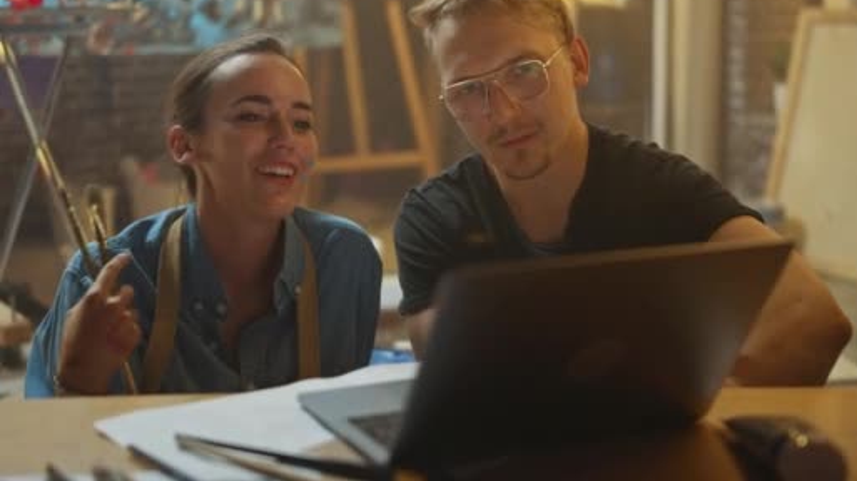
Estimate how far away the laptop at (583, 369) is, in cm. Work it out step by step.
Opposite edges: (320, 421), (738, 347)
Real span ≈ 34.3 cm
Apparent span = √((738 - 320)² + (421 - 347)²) = 424 px
Focal length ≈ 1280 px
Depth = focal length × real span / apparent span = 1280 × 34.3 / 424 = 103.5 cm
